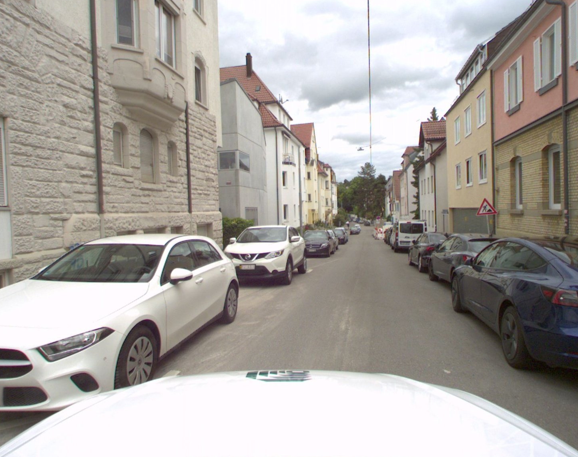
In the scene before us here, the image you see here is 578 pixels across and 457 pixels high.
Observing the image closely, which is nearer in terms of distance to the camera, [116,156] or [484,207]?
[116,156]

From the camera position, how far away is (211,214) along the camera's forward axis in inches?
584

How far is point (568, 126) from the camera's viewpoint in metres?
11.1

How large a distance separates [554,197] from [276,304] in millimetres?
10287

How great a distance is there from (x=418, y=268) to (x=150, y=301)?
1208 centimetres

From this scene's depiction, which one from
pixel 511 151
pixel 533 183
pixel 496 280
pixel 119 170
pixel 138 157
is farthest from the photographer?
pixel 511 151

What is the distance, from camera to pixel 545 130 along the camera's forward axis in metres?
12.5

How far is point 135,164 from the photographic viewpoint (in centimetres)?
1005

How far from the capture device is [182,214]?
41.2ft

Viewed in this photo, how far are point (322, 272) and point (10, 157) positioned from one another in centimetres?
914

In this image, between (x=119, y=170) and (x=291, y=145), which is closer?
(x=119, y=170)

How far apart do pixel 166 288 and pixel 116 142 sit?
275 inches

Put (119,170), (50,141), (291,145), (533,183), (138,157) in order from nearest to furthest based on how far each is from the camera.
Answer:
(50,141)
(119,170)
(138,157)
(533,183)
(291,145)

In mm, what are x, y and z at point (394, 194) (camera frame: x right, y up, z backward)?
(20779, 6791, -79303)

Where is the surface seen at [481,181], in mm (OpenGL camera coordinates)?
(9371, 2290, -19519)

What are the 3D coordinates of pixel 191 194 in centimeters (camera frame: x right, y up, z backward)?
(-344, 118, -1332)

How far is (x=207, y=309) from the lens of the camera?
16.6 ft

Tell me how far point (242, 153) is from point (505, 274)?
19.7 m

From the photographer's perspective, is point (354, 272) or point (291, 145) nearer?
point (354, 272)

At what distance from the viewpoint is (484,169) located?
1904 centimetres

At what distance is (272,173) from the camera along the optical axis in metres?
36.3

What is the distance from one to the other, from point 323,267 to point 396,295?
6.21 meters

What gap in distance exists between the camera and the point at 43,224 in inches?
279
